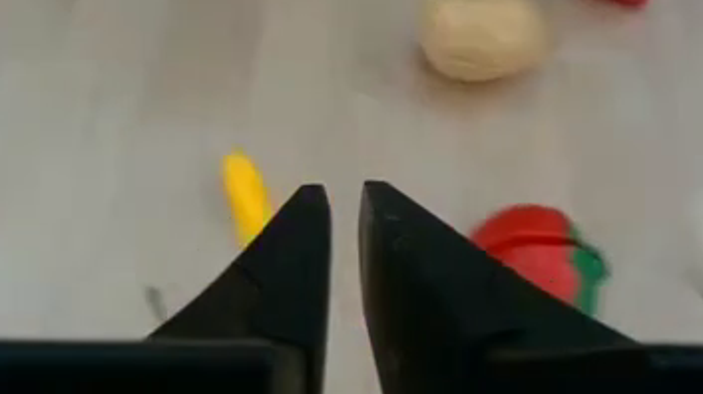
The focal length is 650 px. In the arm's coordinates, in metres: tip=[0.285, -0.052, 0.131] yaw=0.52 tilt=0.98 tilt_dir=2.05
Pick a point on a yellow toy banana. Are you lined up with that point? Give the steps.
Yellow toy banana: pixel (243, 182)
Where the gripper would land if lowered vertically: (280, 392)
Error right in the picture ~ -0.013 m
Error up in the picture ~ 0.076 m
Picture right, in the arm's axes = (cos(yaw), sin(yaw)) = (cos(0.52), sin(0.52)) = (0.868, 0.497)
Picture up, in the arm's axes = (-sin(yaw), cos(yaw)) = (-0.497, 0.868)
Move = error right * picture right + error up * picture up = -0.013 * (0.868, 0.497) + 0.076 * (-0.497, 0.868) = (-0.049, 0.060) m
Goal = tip + move = (0.285, -0.052) + (-0.049, 0.060) = (0.236, 0.008) m
Distance to move = sqrt((-0.049)**2 + 0.060**2) = 0.077 m
Lined up (within 0.02 m)? 0.077 >= 0.02, so no
